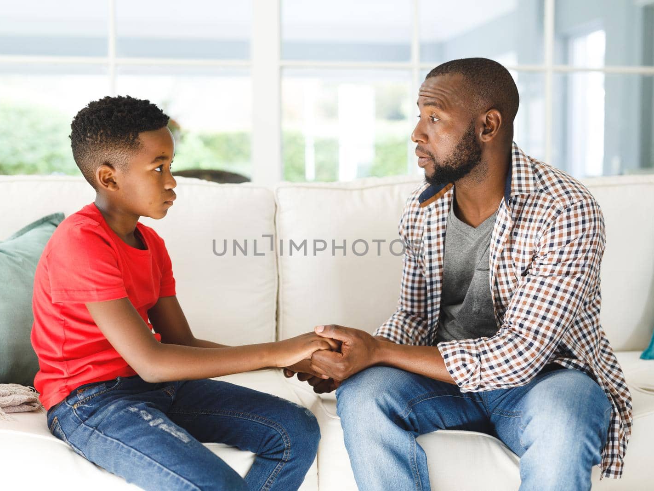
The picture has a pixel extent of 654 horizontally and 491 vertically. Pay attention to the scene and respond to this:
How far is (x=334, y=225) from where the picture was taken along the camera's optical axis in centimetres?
185

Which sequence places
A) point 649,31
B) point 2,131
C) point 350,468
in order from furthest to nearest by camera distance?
point 2,131 > point 649,31 > point 350,468

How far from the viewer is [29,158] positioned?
220 inches

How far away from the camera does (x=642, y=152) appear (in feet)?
9.40

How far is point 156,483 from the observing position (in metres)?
1.06

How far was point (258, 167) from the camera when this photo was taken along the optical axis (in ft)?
8.13

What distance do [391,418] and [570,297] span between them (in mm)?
425

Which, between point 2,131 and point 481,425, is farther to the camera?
point 2,131

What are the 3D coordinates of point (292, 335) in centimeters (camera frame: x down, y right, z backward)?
(26, -10, -184)

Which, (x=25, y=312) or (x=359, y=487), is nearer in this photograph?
(x=359, y=487)

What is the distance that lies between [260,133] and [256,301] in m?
0.86

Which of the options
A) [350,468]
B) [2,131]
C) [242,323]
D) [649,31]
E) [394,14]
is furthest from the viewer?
[2,131]

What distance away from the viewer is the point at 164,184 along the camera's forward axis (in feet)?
4.25

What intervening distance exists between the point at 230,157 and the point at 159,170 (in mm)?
4185

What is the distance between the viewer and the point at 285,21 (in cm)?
437

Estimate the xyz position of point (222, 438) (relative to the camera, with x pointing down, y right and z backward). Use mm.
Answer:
(380, -206, -1260)

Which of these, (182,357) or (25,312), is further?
(25,312)

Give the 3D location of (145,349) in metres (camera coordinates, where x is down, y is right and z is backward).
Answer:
(0.19, -0.33, -1.18)

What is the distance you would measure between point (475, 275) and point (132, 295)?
0.75 metres

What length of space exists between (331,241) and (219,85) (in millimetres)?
3113

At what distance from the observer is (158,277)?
4.64 ft

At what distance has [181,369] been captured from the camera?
121 centimetres

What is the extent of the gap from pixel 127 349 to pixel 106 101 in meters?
0.51
